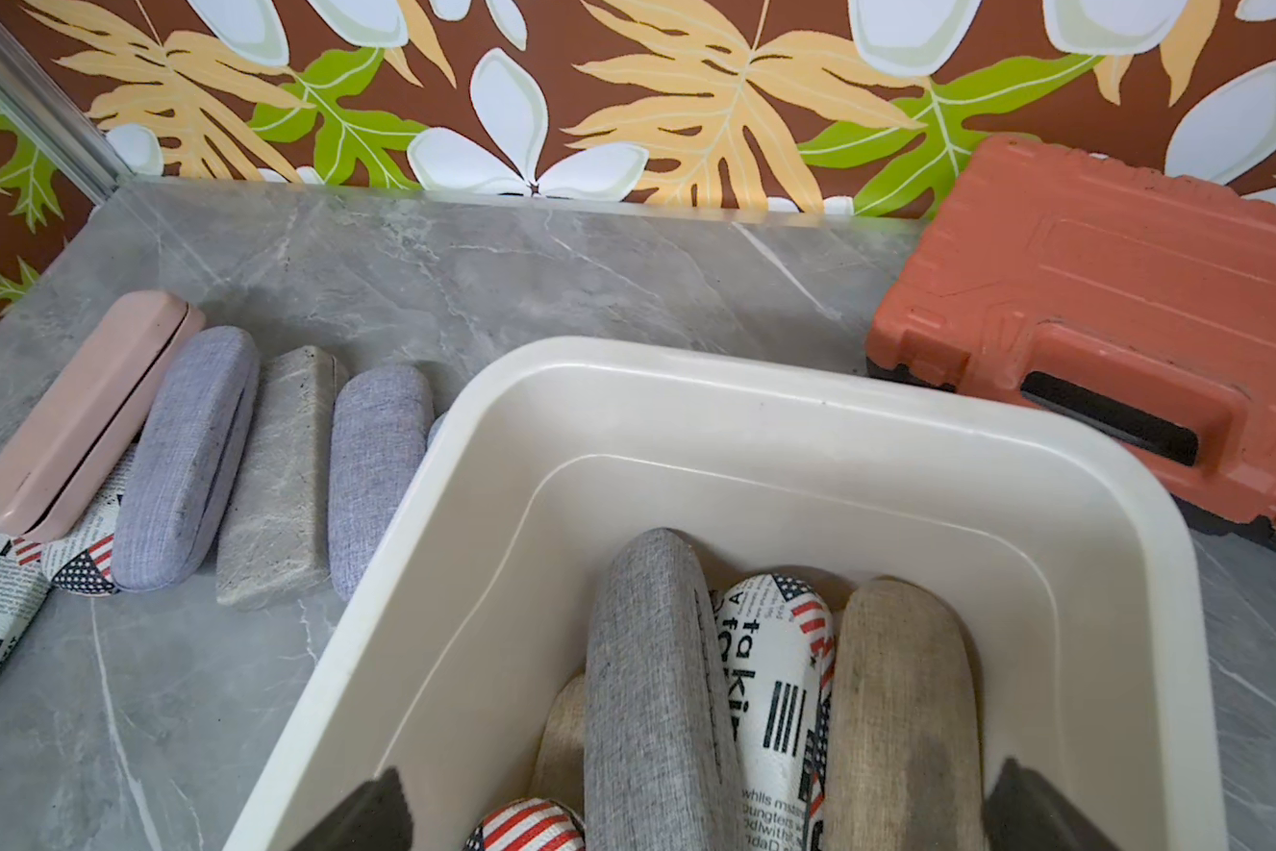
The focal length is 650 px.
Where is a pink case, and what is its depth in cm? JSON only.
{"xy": [33, 494], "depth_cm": 36.8}
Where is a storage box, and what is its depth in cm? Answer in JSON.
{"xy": [847, 479], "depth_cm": 23.5}
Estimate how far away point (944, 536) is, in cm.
24.1
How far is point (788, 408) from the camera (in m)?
0.216
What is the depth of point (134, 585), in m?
0.363
